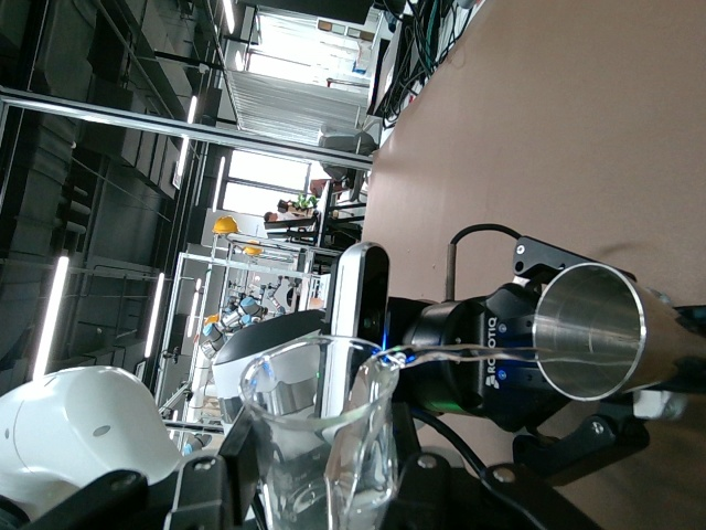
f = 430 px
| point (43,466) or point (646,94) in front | point (646,94) |
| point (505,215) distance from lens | 47.3 centimeters |
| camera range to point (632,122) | 30.7 centimeters |
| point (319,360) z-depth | 16.9 centimeters |
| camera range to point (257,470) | 14.4 centimeters |
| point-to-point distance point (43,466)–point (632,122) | 54.8 centimeters |
